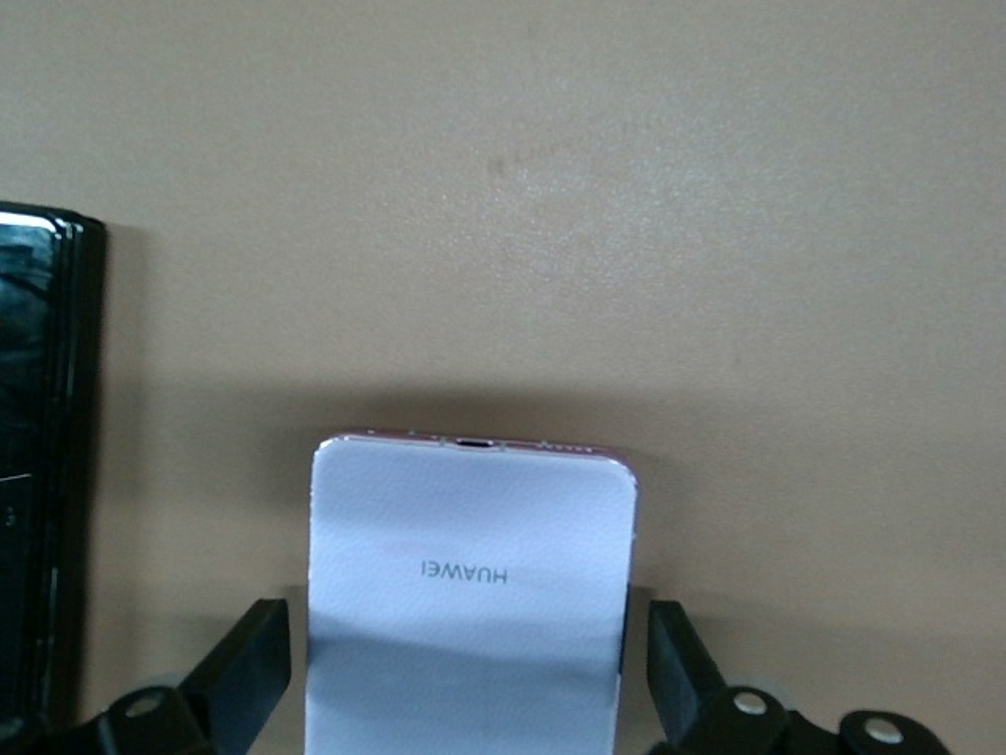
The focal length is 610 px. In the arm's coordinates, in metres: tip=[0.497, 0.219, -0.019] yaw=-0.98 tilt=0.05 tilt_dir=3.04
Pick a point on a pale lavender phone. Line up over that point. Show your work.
Pale lavender phone: pixel (473, 598)
Spot straight below the gripper: (469, 614)
Offset right in the picture: about 0.003 m
Offset up in the picture: about 0.017 m
Picture right, in the arm's axes = (cos(yaw), sin(yaw)) = (cos(-0.98), sin(-0.98)) = (0.557, -0.830)
Picture up, in the arm's axes = (-sin(yaw), cos(yaw)) = (0.830, 0.557)
Move = offset right * picture right + offset up * picture up = 0.003 * (0.557, -0.830) + 0.017 * (0.830, 0.557) = (0.016, 0.007) m
Target = tip + move = (0.497, 0.219) + (0.016, 0.007) = (0.513, 0.226) m
Length of the move = sqrt(0.016^2 + 0.007^2) = 0.017 m
Lined up to begin with (within 0.02 m)? 0.017 < 0.02, so yes
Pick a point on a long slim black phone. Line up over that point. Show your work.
Long slim black phone: pixel (40, 471)
Spot straight below the gripper: (469, 614)
Offset right in the picture: about -0.097 m
Offset up in the picture: about 0.047 m
Picture right, in the arm's axes = (cos(yaw), sin(yaw)) = (cos(-0.98), sin(-0.98)) = (0.557, -0.830)
Picture up, in the arm's axes = (-sin(yaw), cos(yaw)) = (0.830, 0.557)
Move = offset right * picture right + offset up * picture up = -0.097 * (0.557, -0.830) + 0.047 * (0.830, 0.557) = (-0.015, 0.107) m
Target = tip + move = (0.497, 0.219) + (-0.015, 0.107) = (0.482, 0.326) m
Length of the move = sqrt((-0.015)^2 + 0.107^2) = 0.108 m
Lined up to begin with (within 0.02 m)? 0.108 >= 0.02, so no
